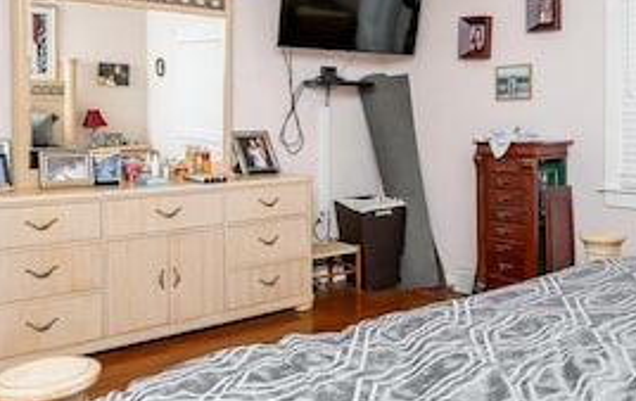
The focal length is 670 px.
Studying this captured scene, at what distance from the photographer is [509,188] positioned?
379cm

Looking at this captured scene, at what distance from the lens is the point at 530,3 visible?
12.9ft

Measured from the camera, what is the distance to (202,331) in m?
4.01

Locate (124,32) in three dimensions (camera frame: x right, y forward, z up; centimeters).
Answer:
(-107, 396, 97)

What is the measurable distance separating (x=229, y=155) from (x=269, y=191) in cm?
44

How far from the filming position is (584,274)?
236cm

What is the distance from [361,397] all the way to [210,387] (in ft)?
1.05

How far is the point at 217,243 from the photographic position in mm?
3971

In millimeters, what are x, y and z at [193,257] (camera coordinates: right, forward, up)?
(-658, 3895, -300)

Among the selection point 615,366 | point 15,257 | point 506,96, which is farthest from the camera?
point 506,96

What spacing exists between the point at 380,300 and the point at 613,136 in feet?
5.97

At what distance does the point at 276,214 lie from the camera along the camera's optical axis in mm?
4194

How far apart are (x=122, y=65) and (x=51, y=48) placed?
37 cm

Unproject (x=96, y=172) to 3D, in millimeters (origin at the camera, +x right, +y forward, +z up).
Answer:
(-1172, 3867, 172)

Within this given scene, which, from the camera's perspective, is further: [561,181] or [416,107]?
[416,107]

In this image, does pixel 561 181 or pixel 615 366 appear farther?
pixel 561 181

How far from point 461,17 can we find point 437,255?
1670 millimetres

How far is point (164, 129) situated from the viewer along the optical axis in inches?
163

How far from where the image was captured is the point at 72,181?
3.81m

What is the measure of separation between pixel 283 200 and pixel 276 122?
747mm

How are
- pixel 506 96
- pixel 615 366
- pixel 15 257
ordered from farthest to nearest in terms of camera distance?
1. pixel 506 96
2. pixel 15 257
3. pixel 615 366

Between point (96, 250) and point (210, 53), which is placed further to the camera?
point (210, 53)

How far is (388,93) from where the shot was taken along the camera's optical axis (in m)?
4.90
